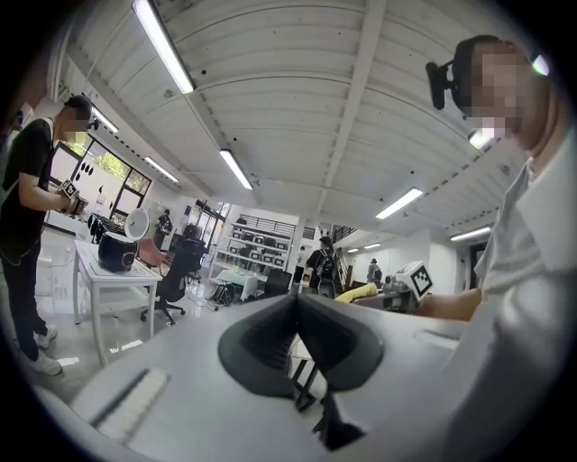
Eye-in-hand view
**Find how much deeper pixel (372,221) is than pixel (308,195) in this image. I need it in m. Round it.**
0.6 m

**Between pixel (196,305) and pixel (304,285), what's closest to the camera?**
pixel (196,305)

**Tell me the distance between the camera and pixel (278,238). I need it in m. Round it.**
3.6 m

**Could you estimate how far pixel (197,140) is from the camera (m)? Round it.**
2.0 m

**What's the camera's distance to pixel (325,170) (m)? Round it.**
2.3 m

**Quick check: how far is pixel (304,285) from pixel (197,140) (m)? Round it.**
3.9 m

